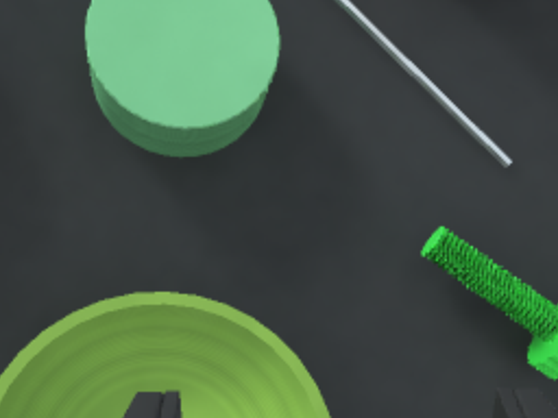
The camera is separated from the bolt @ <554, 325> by 215 millimeters.
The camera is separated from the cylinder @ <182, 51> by 207 millimeters.
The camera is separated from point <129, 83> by 203 millimeters.
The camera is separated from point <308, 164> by 232 millimeters.
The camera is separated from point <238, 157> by 230 millimeters.
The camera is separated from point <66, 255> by 216 millimeters.
